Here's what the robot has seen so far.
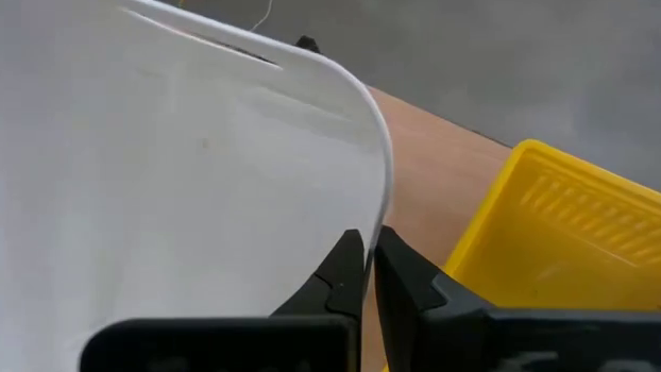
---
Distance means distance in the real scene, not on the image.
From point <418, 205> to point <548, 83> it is 123 cm.
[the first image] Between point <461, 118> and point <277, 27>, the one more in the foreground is point <461, 118>.
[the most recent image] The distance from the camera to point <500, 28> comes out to 134 cm.
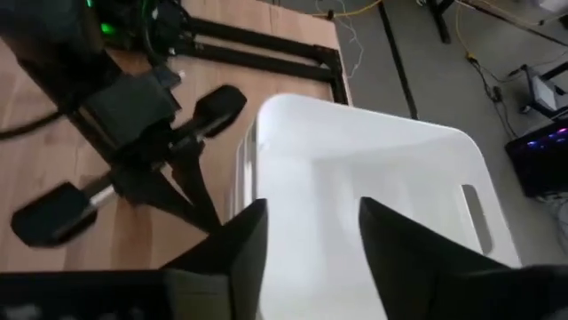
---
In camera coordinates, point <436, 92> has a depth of 228 cm.
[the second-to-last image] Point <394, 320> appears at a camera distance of 7 cm.
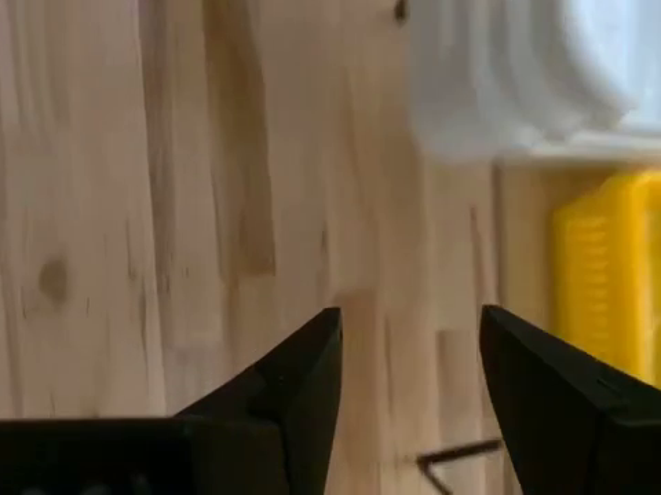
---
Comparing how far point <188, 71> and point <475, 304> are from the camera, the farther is point <475, 304>.
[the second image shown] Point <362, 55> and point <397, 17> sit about 74 cm from each other.
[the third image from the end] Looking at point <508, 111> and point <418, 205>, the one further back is point <508, 111>.
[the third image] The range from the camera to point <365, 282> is 38 cm.
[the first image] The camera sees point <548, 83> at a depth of 123 cm.
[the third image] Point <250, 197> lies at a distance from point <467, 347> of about 23 cm.
